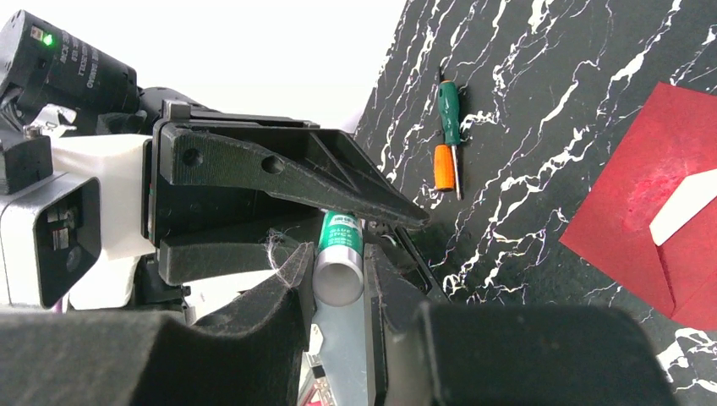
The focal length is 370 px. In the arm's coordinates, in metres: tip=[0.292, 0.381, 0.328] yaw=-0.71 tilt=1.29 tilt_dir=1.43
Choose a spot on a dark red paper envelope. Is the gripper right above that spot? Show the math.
Dark red paper envelope: at (665, 151)
Going straight down, the gripper lands at: (339, 250)
Offset right in the image ≈ 0.002 m
Offset up in the image ≈ 0.071 m
Image right, in the arm's axes = (cos(yaw), sin(yaw)) = (cos(-0.71), sin(-0.71)) = (0.758, -0.652)
Image up, in the arm's axes = (-sin(yaw), cos(yaw)) = (0.652, 0.758)
Move = offset right · image right + offset up · image up = 0.002 · (0.758, -0.652) + 0.071 · (0.652, 0.758) = (0.048, 0.053) m
Goal = tip + move = (0.292, 0.381) + (0.048, 0.053) = (0.340, 0.434) m
Distance to move = √(0.048² + 0.053²) = 0.072 m
Lined up (within 0.02 m)? 0.072 ≥ 0.02, so no
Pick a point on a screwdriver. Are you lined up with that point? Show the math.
Screwdriver: at (449, 106)
Going straight down, the gripper lands at: (339, 250)
Offset right in the image ≈ -0.225 m, after correcting for the viewing angle (in raw pixels, the point is right of the landing spot)
Offset up in the image ≈ 0.176 m
Image right, in the arm's axes = (cos(yaw), sin(yaw)) = (cos(-0.71), sin(-0.71)) = (0.758, -0.652)
Image up, in the arm's axes = (-sin(yaw), cos(yaw)) = (0.652, 0.758)
Move = offset right · image right + offset up · image up = -0.225 · (0.758, -0.652) + 0.176 · (0.652, 0.758) = (-0.056, 0.280) m
Goal = tip + move = (0.292, 0.381) + (-0.056, 0.280) = (0.236, 0.661) m
Distance to move = √((-0.056)² + 0.280²) = 0.286 m
Lined up (within 0.02 m)? 0.286 ≥ 0.02, so no
